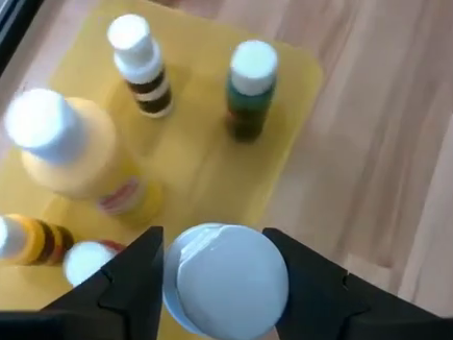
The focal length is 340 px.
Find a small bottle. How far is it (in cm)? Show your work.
Location: (137, 61)
Edge pixels: (121, 73), (162, 59)
Apparent size = √((162 − 121)² + (73 − 59)²) = 43 px
Actual size ≈ 3.1 cm
Distance = focal length × actual size ÷ apparent size = 340 × 3.1 ÷ 43 = 24.5 cm
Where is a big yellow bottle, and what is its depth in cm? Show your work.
Location: (78, 161)
Edge pixels: (66, 196), (104, 112)
Apparent size = √((104 − 66)² + (196 − 112)²) = 92 px
Actual size ≈ 4.5 cm
Distance = focal length × actual size ÷ apparent size = 340 × 4.5 ÷ 92 = 16.6 cm
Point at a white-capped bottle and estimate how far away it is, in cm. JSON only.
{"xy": [226, 286], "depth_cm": 7.9}
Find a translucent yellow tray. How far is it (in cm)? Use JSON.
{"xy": [217, 172], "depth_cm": 29.4}
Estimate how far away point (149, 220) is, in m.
0.285
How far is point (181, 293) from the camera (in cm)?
7.8
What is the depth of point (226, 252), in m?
0.081
